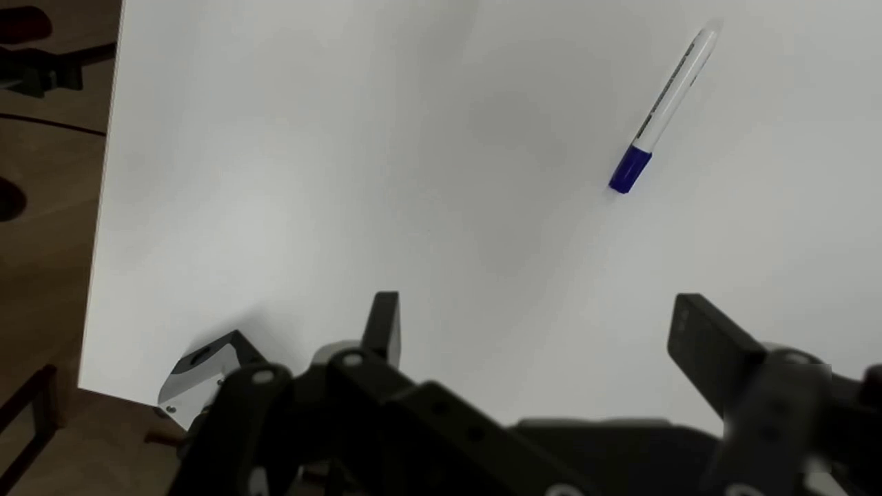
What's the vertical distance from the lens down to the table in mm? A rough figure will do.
404 millimetres
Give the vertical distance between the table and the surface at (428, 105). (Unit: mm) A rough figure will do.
0 millimetres
